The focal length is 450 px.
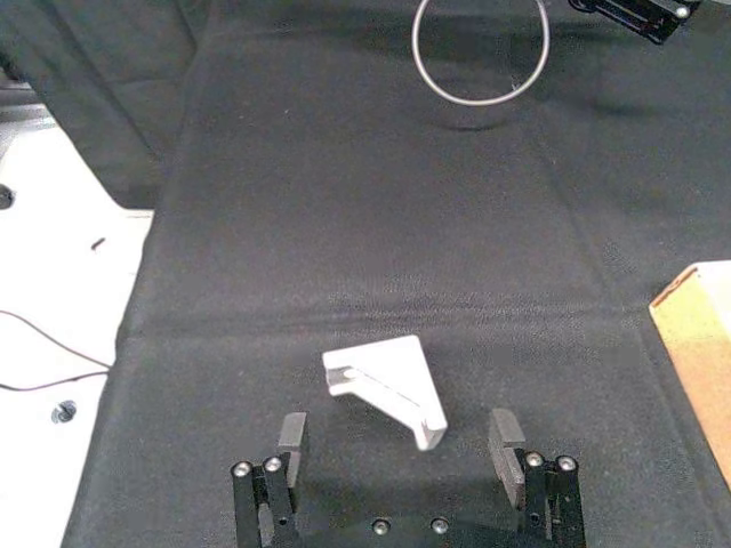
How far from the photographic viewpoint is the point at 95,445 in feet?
0.65

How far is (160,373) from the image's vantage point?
0.21 m

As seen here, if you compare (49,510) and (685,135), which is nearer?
(685,135)

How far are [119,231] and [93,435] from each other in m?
1.14

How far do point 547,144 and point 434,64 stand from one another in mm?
108

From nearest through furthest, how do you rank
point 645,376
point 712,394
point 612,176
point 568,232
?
1. point 712,394
2. point 645,376
3. point 568,232
4. point 612,176

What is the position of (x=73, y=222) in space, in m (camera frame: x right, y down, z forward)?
(-0.798, -0.145, 1.223)

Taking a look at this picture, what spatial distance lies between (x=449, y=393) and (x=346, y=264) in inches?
3.42

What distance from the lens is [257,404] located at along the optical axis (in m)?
0.20

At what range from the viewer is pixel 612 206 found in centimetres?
26.9

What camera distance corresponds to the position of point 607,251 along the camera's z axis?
25.1cm

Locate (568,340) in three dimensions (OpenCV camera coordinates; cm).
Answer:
(10.1, 3.3, 22.2)

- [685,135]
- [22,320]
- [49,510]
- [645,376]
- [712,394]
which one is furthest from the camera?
[22,320]

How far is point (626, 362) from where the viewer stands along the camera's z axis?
0.22 meters

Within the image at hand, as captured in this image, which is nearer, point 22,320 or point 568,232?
point 568,232

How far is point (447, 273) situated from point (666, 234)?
0.13 metres

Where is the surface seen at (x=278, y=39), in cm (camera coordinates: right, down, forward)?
(-6.9, -18.7, 35.4)

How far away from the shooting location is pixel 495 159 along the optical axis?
0.29 m

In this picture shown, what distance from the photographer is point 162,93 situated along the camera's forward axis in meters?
0.94

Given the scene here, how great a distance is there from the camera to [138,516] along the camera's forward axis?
181 mm

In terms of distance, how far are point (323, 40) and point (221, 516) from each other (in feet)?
1.09

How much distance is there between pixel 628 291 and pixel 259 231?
0.20 metres
